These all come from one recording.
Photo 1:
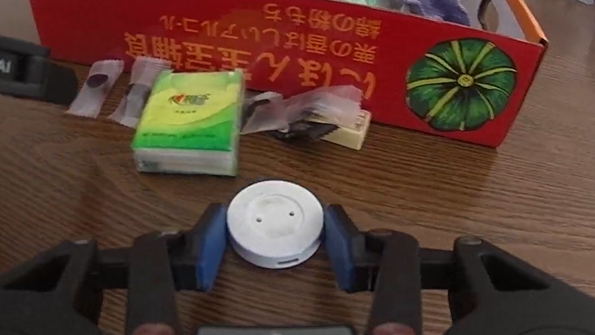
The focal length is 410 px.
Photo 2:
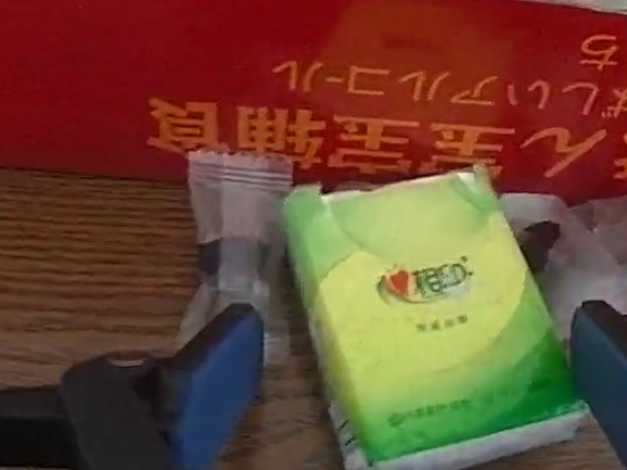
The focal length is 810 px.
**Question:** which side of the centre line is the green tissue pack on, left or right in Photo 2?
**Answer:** Right.

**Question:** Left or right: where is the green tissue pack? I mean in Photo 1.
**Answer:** Left.

